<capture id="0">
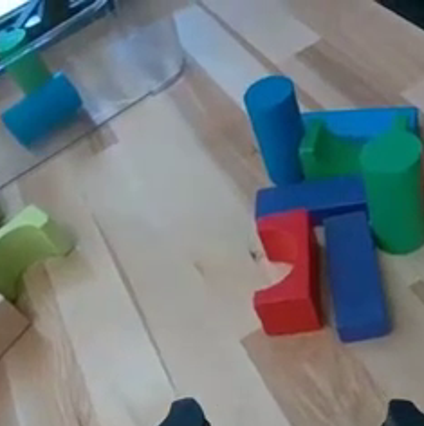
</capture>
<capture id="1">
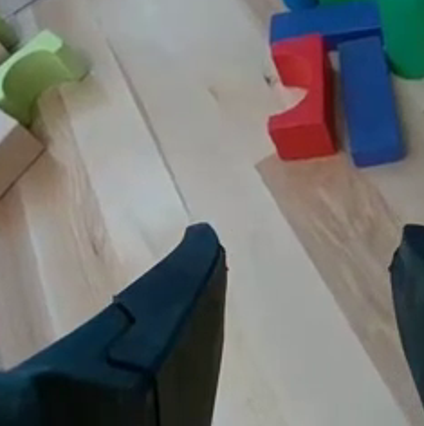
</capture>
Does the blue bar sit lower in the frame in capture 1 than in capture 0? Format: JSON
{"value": "no"}
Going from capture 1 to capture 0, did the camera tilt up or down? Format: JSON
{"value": "up"}
